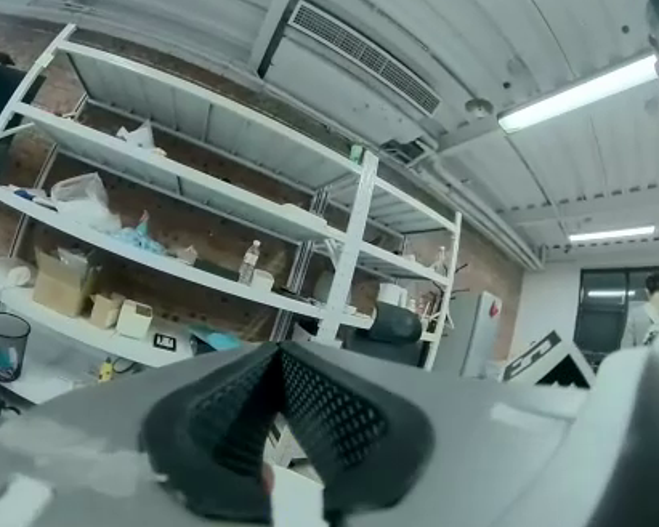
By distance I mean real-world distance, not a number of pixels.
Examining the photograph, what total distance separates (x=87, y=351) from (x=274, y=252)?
146.4 cm

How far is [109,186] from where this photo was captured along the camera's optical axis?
1.094 meters

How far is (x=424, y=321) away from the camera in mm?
1786

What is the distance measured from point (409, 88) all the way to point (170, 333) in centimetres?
216.1

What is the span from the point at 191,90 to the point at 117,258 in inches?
45.31

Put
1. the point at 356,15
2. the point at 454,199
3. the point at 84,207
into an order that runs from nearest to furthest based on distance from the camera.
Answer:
the point at 84,207 < the point at 356,15 < the point at 454,199

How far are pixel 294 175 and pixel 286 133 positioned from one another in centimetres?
56.1

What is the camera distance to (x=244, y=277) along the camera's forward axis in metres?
1.117

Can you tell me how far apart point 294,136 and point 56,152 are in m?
1.613

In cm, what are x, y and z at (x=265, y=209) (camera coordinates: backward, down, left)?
(-105.7, -24.8, 29.0)

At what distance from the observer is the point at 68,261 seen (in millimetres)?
637

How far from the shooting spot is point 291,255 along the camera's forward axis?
180.3 cm

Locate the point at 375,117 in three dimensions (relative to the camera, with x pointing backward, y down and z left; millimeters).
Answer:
(-1705, -1116, -412)

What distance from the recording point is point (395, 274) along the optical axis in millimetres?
2178

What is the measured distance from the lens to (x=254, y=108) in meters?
1.568

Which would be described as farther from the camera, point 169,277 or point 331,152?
point 169,277

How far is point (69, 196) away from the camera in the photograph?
67.8 centimetres

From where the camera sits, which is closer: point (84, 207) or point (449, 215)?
point (84, 207)

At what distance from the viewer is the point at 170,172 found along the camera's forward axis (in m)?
0.823

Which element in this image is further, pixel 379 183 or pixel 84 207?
pixel 379 183

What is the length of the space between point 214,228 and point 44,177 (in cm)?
125.2

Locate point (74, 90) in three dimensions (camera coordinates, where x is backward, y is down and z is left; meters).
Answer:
(-0.816, -1.199, 1.781)

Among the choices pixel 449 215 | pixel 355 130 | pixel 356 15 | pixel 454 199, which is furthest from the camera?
pixel 449 215
